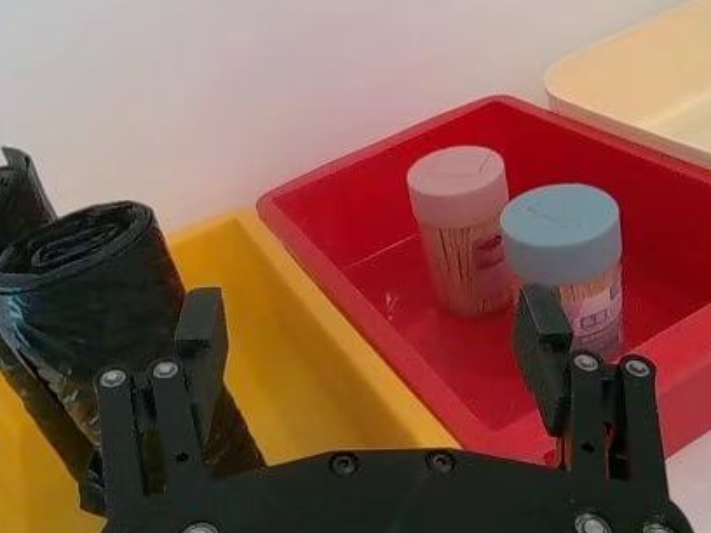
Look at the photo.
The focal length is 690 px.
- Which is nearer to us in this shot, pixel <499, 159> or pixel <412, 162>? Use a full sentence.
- In this photo, of pixel <499, 159> and pixel <412, 162>, the one closer to the camera is pixel <499, 159>.
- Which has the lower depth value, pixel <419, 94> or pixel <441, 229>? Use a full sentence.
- Of pixel <419, 94> and pixel <441, 229>, nearest the camera position is pixel <441, 229>.
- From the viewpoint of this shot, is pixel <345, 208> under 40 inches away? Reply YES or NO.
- YES
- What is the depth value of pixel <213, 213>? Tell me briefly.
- The camera sees pixel <213, 213> at a depth of 18.2 inches.
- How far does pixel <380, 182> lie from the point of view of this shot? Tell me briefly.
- Pixel <380, 182> sits 17.4 inches from the camera.
